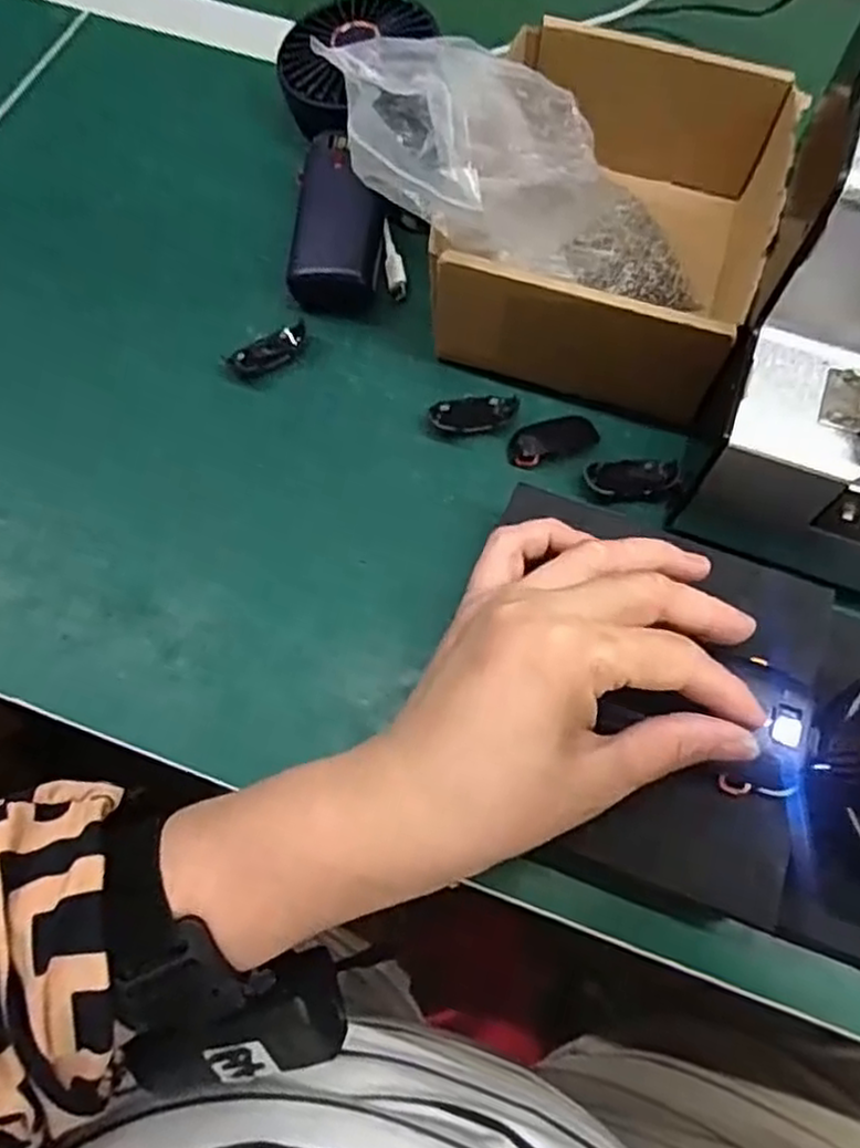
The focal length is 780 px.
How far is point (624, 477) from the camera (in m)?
0.357
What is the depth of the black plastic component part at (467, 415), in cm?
37.4
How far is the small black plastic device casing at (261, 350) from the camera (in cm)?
38.2
